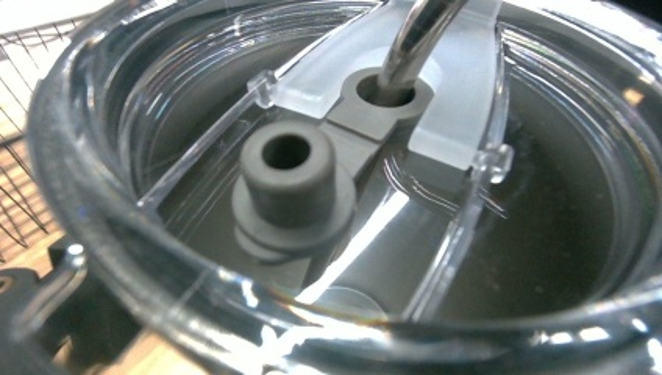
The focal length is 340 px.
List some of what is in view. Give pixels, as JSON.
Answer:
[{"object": "container", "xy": [328, 180]}]

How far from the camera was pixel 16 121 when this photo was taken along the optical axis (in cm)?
31.0
